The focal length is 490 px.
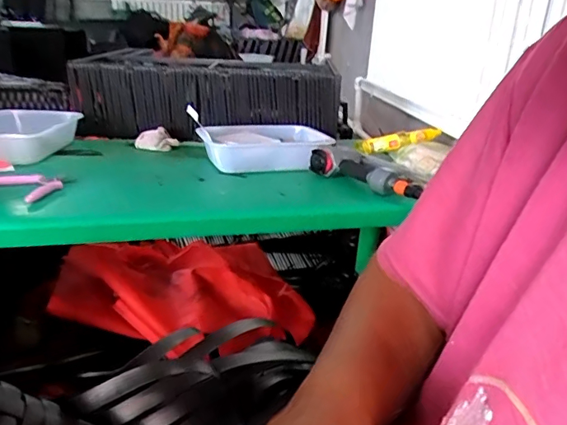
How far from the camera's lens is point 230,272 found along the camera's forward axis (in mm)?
1290

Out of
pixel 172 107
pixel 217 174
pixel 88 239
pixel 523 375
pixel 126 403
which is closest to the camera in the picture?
pixel 523 375

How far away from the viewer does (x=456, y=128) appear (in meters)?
1.39

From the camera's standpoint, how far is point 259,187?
100.8cm

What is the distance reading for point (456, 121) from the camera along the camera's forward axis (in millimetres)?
1368

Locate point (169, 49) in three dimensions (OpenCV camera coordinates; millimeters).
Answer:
(-576, -826, 2480)

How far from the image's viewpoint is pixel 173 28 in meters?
2.52

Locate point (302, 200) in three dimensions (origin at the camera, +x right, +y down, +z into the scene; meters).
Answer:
(0.037, -0.023, 0.930)

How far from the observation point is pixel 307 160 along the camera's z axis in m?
1.11

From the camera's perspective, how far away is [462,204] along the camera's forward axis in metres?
0.28

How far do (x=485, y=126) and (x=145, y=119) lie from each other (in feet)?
3.92

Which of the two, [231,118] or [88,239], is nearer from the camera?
[88,239]

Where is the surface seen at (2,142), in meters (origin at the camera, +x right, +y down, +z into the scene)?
(-0.587, -0.146, 1.028)

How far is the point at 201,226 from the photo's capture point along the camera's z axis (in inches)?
32.64

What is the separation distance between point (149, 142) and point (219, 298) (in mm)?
423

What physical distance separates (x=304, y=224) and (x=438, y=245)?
1.938 ft

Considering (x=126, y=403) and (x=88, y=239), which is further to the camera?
(x=88, y=239)

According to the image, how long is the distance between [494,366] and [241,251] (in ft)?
4.12

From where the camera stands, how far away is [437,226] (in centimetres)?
29.9

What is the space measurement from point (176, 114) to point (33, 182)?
526 millimetres

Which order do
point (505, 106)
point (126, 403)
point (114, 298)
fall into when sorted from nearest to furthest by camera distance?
point (126, 403), point (505, 106), point (114, 298)

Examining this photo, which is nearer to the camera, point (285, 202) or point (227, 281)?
point (285, 202)

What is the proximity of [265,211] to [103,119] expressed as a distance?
2.267 feet
